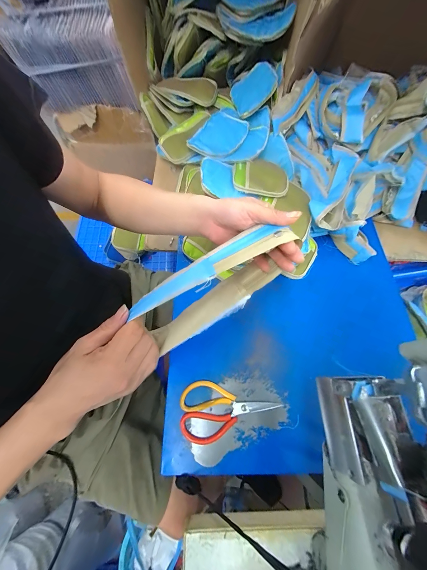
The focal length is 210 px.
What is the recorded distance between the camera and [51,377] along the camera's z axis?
0.760ft

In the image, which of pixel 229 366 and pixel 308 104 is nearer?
pixel 229 366

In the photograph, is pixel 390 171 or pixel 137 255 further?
pixel 137 255

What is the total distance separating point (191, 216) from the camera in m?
0.325

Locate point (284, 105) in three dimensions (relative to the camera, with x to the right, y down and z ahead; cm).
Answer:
(19.7, -50.1, 59.7)

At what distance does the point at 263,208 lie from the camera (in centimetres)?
28.9

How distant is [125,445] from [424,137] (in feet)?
3.494

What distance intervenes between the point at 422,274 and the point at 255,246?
29.09 inches

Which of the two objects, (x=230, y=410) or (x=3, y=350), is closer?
(x=3, y=350)

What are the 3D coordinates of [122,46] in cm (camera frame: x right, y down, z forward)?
(-22.7, -59.5, 53.3)

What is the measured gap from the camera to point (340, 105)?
593 millimetres

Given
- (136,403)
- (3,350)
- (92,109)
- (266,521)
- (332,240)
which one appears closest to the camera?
(3,350)

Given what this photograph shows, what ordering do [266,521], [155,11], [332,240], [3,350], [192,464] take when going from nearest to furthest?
[3,350] < [266,521] < [192,464] < [332,240] < [155,11]

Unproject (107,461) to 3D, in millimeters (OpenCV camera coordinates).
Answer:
(-206, 341, 412)

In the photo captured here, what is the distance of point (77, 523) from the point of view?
714 millimetres

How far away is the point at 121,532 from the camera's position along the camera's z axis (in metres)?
0.774

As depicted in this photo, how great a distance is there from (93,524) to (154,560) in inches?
10.69

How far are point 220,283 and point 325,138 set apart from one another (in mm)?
604

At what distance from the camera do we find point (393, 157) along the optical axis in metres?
0.647

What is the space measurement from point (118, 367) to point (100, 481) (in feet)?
1.162

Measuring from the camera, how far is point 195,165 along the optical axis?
621mm

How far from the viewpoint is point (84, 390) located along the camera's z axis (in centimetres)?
22.7

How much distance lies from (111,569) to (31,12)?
73.20 inches
